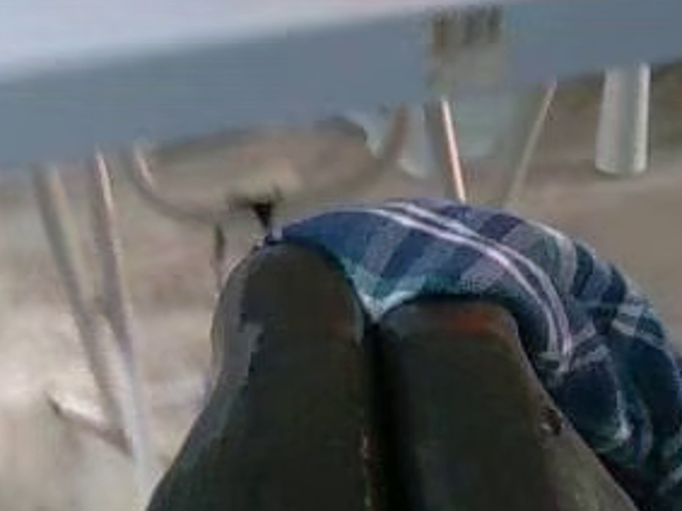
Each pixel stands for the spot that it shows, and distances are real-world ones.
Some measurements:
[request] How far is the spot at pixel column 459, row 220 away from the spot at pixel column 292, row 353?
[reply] ~0.028 m
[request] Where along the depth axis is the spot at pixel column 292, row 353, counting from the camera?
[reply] ~0.073 m
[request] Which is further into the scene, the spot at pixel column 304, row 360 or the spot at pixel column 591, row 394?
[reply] The spot at pixel column 591, row 394
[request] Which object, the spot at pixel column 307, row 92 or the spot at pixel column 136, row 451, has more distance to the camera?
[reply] The spot at pixel column 136, row 451
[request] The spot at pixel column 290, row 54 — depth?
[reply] ~0.366 m
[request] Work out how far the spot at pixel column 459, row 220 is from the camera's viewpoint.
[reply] ~0.094 m
